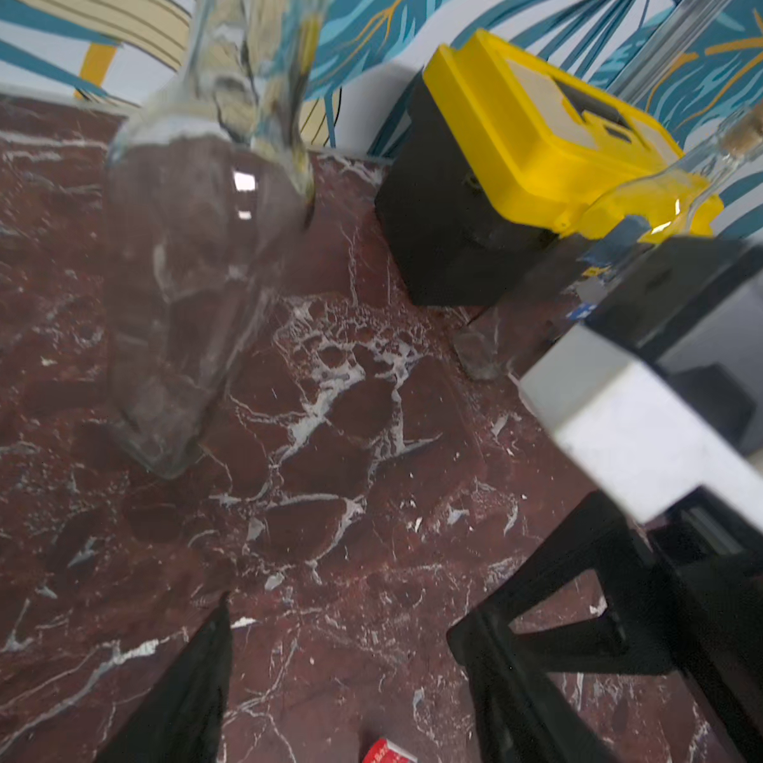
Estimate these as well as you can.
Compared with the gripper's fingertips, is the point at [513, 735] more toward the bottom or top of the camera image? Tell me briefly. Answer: The point at [513, 735] is closer to the bottom edge than the gripper's fingertips.
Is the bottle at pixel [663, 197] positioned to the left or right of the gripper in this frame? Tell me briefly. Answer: Right for the bottle at pixel [663, 197].
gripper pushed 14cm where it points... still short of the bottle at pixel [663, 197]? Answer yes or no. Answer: yes
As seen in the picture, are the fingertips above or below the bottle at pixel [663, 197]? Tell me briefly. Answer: The fingertips appear below the bottle at pixel [663, 197] in the picture.
